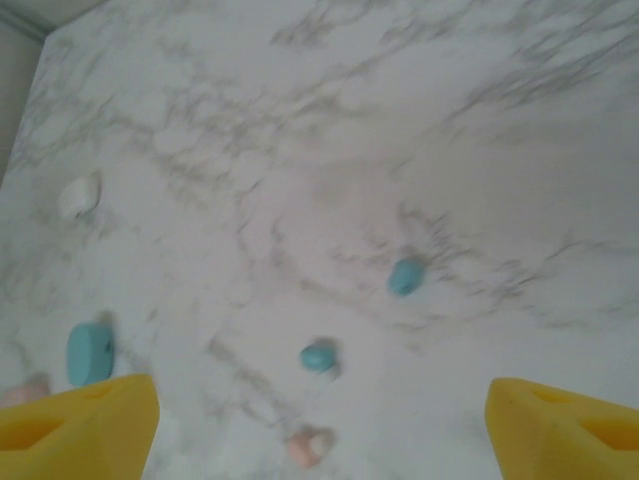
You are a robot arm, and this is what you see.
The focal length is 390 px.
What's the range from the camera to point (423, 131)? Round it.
Around 25 cm.
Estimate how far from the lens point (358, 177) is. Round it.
It's about 27 cm away.
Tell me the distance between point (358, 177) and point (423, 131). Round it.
I get 5 cm.
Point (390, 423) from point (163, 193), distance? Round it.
roughly 30 cm
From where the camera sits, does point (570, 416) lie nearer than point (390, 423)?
yes
